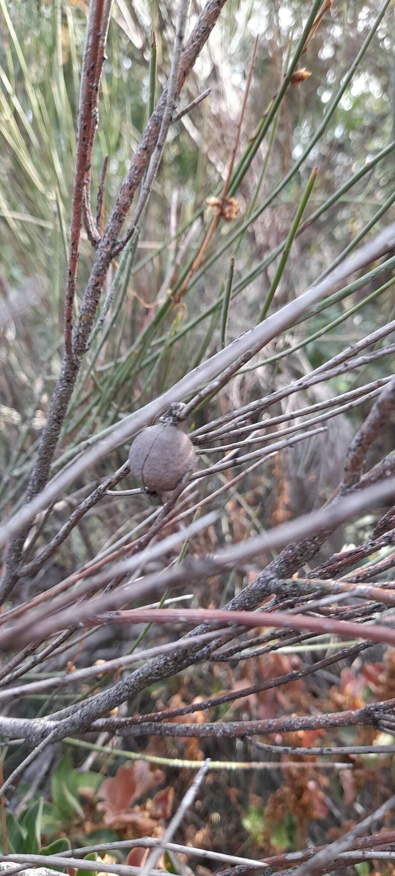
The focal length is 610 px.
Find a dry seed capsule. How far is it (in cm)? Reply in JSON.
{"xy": [162, 457], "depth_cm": 17.3}
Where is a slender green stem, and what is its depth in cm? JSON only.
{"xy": [289, 245], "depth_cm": 21.3}
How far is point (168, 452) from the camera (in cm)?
17.3
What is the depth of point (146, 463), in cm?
17.5
